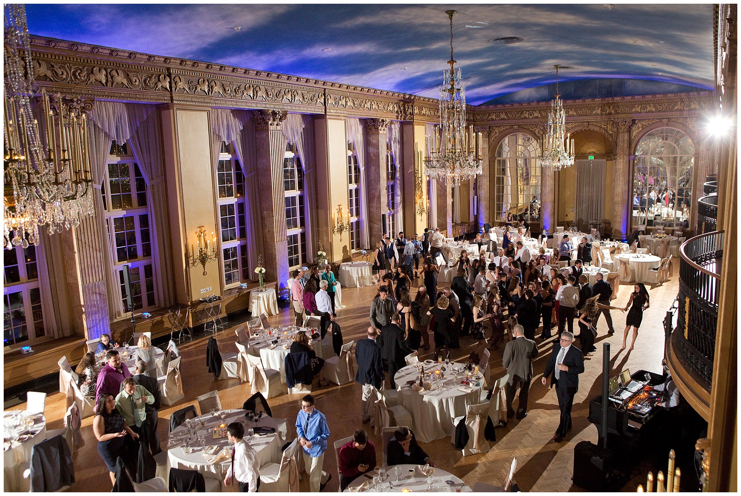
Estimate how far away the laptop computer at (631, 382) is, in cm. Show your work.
Edges: (620, 373), (639, 389)
True span ≈ 31.2 cm
Apparent span = √((639 − 620)² + (389 − 373)²) = 25 px
Focal length ≈ 530 px
Distance from the camera = focal length × true span / apparent span = 530 × 31.2 / 25 = 661.4 cm
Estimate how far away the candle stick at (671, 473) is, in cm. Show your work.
Edges: (672, 449), (669, 492)
True span ≈ 27.7 cm
Apparent span = √((672 − 669)² + (492 − 449)²) = 43 px
Distance from the camera = focal length × true span / apparent span = 530 × 27.7 / 43 = 341.4 cm
